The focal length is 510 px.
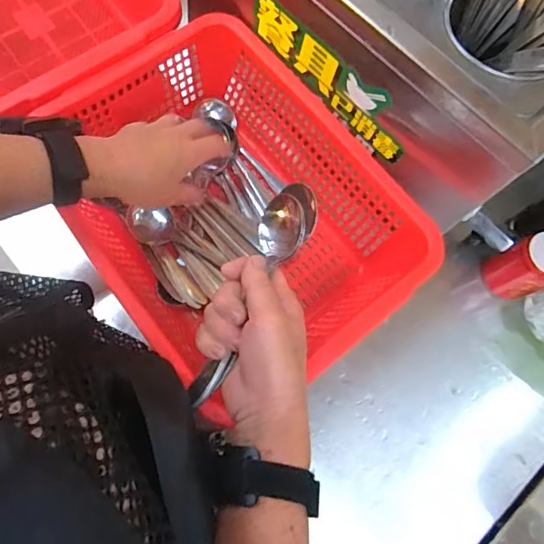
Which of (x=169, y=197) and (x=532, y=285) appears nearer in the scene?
(x=169, y=197)

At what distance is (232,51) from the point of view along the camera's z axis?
0.52m

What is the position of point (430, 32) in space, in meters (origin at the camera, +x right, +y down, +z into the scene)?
(0.125, -0.191, 0.402)

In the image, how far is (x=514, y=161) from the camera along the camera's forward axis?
0.39 m

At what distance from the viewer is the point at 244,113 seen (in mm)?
573

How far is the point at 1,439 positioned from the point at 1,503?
0.071 feet

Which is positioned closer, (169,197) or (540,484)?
(169,197)

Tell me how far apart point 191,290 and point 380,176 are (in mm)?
218

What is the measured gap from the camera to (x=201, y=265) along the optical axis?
0.54 metres

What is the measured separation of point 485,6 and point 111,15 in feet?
1.38

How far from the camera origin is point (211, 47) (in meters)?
0.52

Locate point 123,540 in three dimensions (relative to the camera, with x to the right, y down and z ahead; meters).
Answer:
(-0.053, 0.093, 0.185)

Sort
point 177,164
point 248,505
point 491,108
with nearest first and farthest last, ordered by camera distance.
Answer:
point 248,505, point 491,108, point 177,164

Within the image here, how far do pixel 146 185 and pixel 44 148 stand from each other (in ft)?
0.28

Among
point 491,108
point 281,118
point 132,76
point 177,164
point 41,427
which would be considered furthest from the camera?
point 281,118

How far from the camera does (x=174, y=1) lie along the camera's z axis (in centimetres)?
49.5

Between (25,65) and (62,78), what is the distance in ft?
0.48

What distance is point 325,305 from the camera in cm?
53.8

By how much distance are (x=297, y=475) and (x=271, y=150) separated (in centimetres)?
34.9

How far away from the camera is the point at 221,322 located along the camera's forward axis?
40.0 cm

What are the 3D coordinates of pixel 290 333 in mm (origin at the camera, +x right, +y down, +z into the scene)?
(11, 42, 365)

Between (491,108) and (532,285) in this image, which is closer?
(491,108)

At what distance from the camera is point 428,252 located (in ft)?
1.54
